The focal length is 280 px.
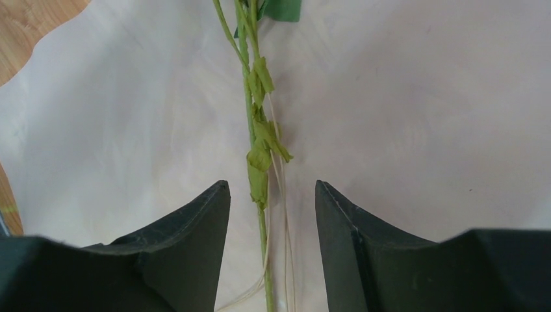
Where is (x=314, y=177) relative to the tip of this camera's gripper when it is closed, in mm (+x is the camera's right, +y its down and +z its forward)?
(35, -2, 42)

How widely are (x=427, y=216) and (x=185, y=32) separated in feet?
0.749

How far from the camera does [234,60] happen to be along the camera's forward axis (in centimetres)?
21.6

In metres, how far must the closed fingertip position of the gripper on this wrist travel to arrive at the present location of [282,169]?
0.052

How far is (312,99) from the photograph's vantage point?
0.194 meters

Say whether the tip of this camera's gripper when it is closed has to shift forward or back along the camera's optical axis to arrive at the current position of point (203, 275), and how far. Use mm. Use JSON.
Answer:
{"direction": "back", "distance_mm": 55}

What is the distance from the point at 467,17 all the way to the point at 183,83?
20.3cm

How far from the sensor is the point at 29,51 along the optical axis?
0.303 meters

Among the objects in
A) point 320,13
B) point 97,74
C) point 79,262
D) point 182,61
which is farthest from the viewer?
point 97,74

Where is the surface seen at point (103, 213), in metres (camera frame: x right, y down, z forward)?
(-0.155, 0.054, 0.254)

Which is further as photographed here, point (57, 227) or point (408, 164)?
point (57, 227)

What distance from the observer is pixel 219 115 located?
0.219 m

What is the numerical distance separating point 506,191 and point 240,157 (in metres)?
0.166

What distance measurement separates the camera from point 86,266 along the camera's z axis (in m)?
0.041

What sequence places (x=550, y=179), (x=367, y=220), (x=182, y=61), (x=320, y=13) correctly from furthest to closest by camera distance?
(x=182, y=61)
(x=320, y=13)
(x=550, y=179)
(x=367, y=220)

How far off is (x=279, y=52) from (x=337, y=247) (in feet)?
0.500

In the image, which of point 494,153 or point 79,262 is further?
point 494,153

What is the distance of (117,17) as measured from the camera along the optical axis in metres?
0.261

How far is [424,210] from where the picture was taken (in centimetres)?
16.9

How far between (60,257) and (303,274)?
176mm

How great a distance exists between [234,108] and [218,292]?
5.54 inches

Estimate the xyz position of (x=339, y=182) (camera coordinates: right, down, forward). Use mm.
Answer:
(45, 19, 186)

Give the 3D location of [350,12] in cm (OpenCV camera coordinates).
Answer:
(5.3, -9.6, 18.8)

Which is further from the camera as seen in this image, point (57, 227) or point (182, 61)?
point (57, 227)

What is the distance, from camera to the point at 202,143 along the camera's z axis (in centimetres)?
22.3

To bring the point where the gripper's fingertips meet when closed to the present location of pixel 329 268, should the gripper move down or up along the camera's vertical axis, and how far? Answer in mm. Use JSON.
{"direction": "down", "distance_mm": 26}

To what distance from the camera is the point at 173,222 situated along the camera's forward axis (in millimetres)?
89
